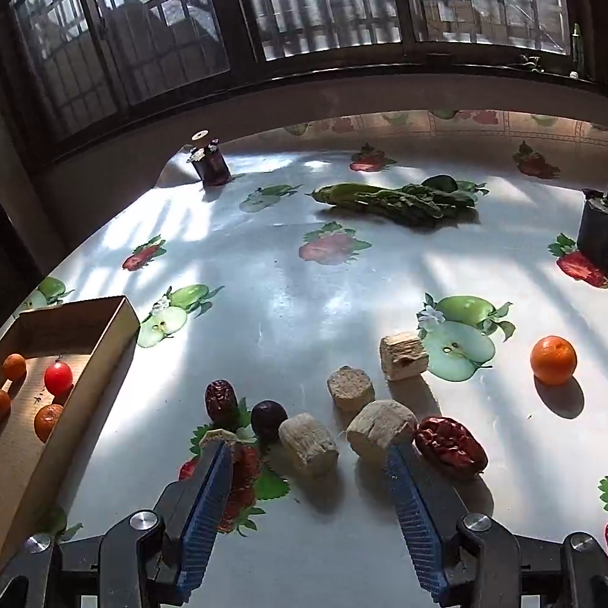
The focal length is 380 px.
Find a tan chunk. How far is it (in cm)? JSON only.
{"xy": [402, 352], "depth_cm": 22.7}
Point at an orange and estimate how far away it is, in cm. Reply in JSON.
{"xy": [551, 357], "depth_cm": 20.3}
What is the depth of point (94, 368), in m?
0.281
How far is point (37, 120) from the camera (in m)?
1.379
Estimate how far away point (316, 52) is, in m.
1.024
